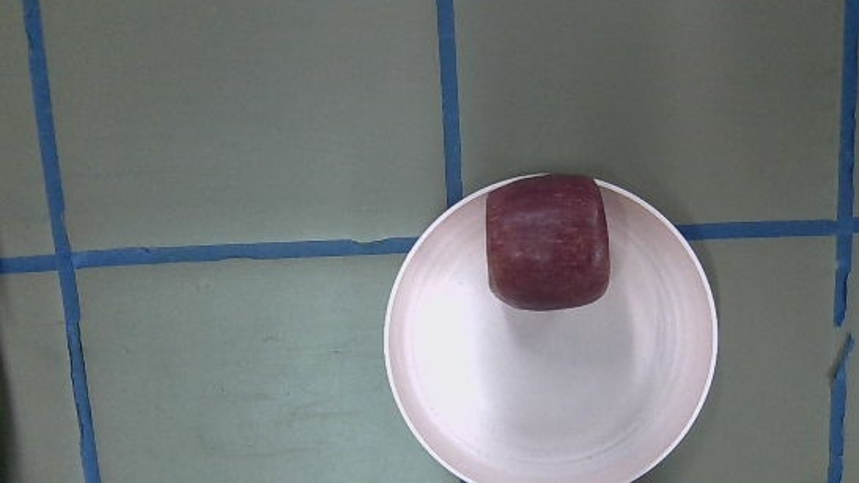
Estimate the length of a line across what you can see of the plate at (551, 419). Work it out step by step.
Real size ≈ 19.6 cm
Opposite edges: (384, 342), (716, 342)
Size in the image = 716 - 384 = 332 px
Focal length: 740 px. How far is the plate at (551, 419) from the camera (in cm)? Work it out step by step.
Distance = focal length * real size / size in the image = 740 * 19.6 / 332 = 43.7 cm
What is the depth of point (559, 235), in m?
0.369
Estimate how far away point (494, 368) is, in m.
0.458
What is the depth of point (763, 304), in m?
0.460
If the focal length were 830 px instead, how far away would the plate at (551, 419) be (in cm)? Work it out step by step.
Distance = focal length * real size / size in the image = 830 * 19.6 / 332 = 49.0 cm
